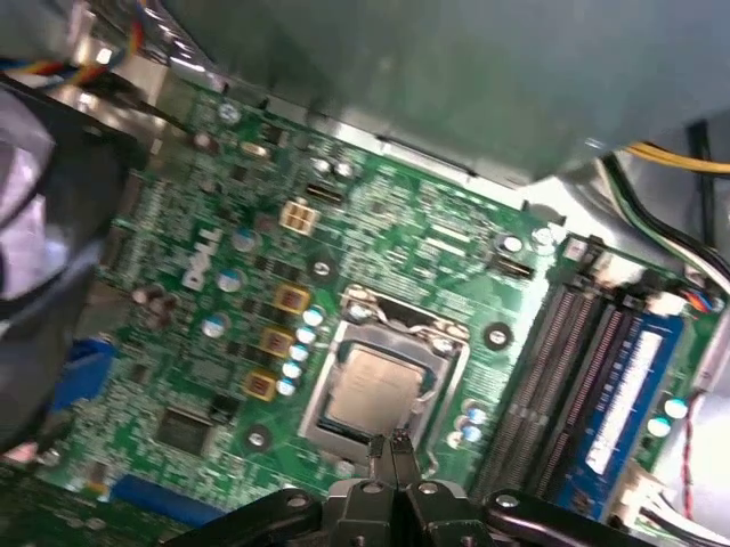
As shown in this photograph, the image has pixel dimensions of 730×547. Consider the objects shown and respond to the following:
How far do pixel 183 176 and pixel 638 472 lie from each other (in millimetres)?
206

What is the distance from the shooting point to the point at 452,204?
0.18m

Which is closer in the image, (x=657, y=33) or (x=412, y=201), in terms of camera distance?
(x=657, y=33)

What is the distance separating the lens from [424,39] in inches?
3.63

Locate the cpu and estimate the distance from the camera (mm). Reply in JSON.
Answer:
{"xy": [375, 389], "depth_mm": 177}

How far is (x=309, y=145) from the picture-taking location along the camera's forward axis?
0.579 feet

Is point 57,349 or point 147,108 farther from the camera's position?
point 147,108

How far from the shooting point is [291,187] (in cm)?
17.7

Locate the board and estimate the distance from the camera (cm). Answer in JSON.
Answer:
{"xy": [218, 331], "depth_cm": 17.6}

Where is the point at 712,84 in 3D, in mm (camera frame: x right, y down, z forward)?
(55, -31, 71)

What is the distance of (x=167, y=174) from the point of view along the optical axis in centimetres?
16.5

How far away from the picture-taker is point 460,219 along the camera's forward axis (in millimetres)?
178

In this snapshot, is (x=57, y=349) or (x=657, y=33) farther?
(x=57, y=349)

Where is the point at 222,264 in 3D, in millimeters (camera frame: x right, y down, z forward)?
(-57, -6, 180)

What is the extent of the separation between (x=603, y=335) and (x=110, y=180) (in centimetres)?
17.6

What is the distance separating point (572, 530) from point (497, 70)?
99 mm

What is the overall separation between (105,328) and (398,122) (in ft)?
0.43

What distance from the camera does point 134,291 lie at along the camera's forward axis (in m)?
0.18

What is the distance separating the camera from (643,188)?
7.29 inches
